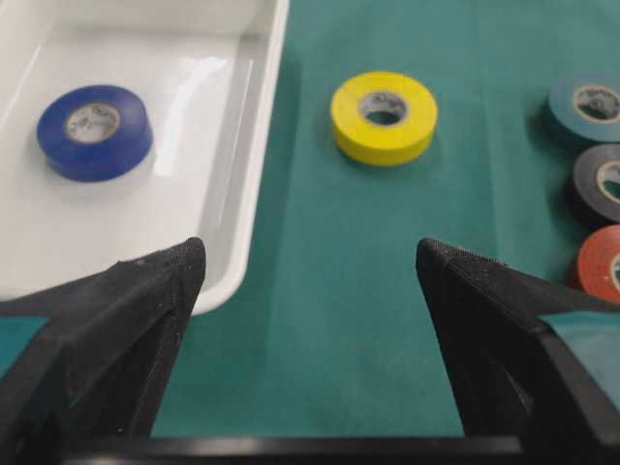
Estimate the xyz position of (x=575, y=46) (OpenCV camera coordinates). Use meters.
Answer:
(0.225, -0.149, 0.501)

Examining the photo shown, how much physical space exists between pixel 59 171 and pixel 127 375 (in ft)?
1.068

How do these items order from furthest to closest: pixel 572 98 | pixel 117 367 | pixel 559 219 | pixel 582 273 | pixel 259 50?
pixel 259 50 → pixel 572 98 → pixel 559 219 → pixel 582 273 → pixel 117 367

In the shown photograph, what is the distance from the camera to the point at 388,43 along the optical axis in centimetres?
50.4

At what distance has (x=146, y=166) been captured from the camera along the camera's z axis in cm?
42.9

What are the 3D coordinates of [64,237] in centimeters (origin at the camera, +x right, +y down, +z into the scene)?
(-15.2, 0.6, 39.7)

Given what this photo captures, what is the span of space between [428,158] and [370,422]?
7.59 inches

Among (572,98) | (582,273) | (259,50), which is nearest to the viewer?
(582,273)

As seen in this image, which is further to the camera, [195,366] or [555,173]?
[555,173]

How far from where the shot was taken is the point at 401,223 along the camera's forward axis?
1.330ft

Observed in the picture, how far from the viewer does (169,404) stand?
1.109ft

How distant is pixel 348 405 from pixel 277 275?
0.091 meters

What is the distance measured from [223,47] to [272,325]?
247mm

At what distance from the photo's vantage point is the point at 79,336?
9.9 cm

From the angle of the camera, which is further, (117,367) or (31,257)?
(31,257)

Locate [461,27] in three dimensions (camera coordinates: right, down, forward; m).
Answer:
(0.135, -0.167, 0.513)

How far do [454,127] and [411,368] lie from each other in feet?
0.627

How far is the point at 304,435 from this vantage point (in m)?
0.332

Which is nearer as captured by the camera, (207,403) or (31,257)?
(207,403)

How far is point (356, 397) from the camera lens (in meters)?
0.341

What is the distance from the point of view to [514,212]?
1.343ft

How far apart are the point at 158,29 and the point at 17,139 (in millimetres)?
148

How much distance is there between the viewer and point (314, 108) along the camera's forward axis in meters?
0.463
